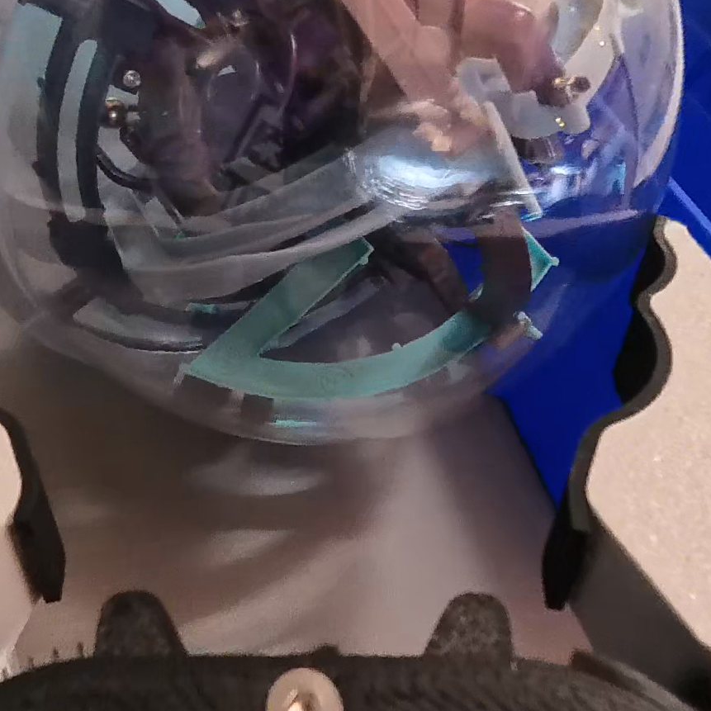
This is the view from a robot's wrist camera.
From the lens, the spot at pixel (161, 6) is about ninety-nine millimetres away.
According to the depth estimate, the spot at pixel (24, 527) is seventy millimetres from the camera.
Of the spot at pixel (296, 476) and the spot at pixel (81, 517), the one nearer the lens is the spot at pixel (81, 517).
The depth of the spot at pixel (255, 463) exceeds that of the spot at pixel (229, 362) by seventy-one millimetres.
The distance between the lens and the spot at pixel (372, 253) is one hundred eighteen millimetres.
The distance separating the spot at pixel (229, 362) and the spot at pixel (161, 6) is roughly sixty-four millimetres.
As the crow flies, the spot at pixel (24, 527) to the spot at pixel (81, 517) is one hundred eight millimetres.
